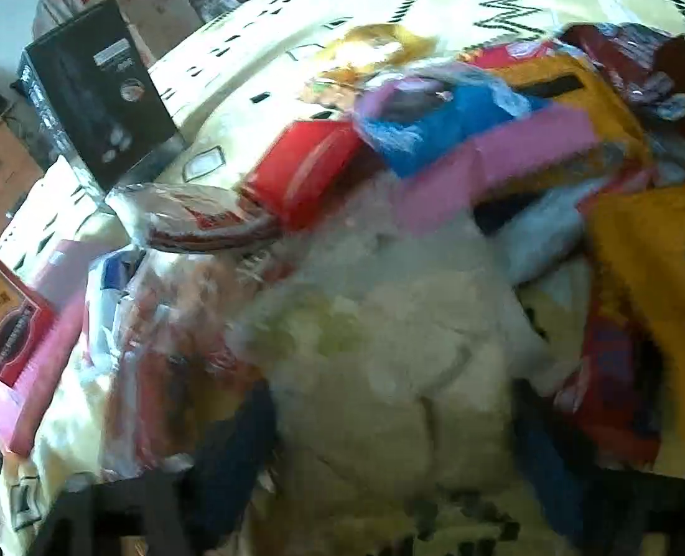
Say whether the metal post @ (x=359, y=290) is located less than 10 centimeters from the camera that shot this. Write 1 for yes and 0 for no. metal post not visible
Depth reading at the red packet @ (x=300, y=172)? A rough figure will do. approximately 17 centimeters
